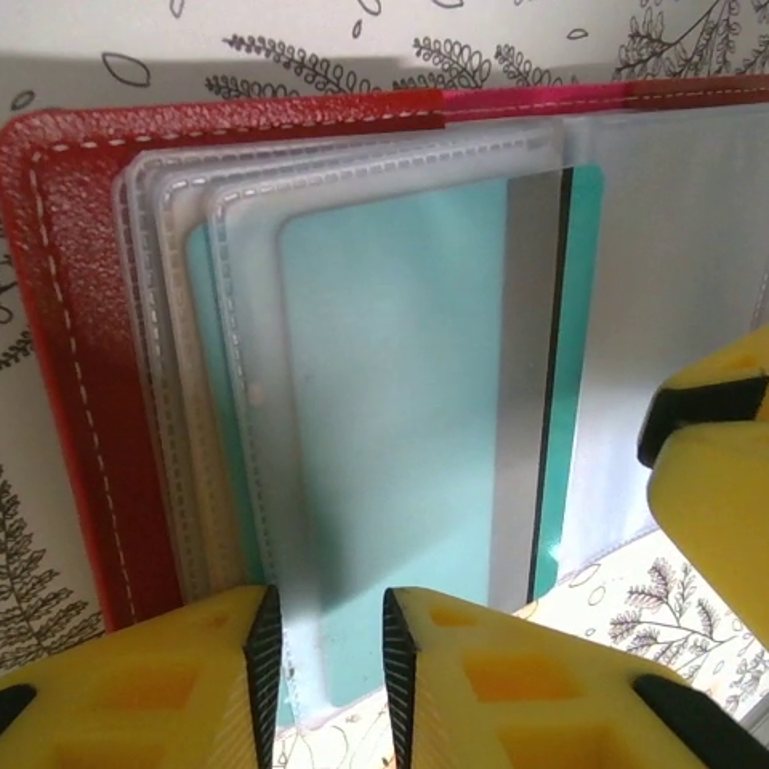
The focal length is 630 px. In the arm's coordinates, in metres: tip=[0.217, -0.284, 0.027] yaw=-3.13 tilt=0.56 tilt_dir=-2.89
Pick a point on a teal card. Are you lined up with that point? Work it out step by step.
Teal card: at (398, 385)
Spot straight below the gripper: (322, 601)
Offset right in the image ≈ 0.012 m
Offset up in the image ≈ 0.033 m
Image right, in the arm's axes = (cos(yaw), sin(yaw)) = (cos(-3.13), sin(-3.13)) = (-1.000, -0.012)
Image up, in the arm's axes = (-sin(yaw), cos(yaw)) = (0.012, -1.000)
Move = offset right × image right + offset up × image up = 0.012 × (-1.000, -0.012) + 0.033 × (0.012, -1.000) = (-0.012, -0.033) m
New position = tip + move = (0.217, -0.284) + (-0.012, -0.033) = (0.205, -0.317) m
Length of the move = √((-0.012)² + (-0.033)²) = 0.035 m
Lined up (within 0.02 m)? 0.035 ≥ 0.02, so no
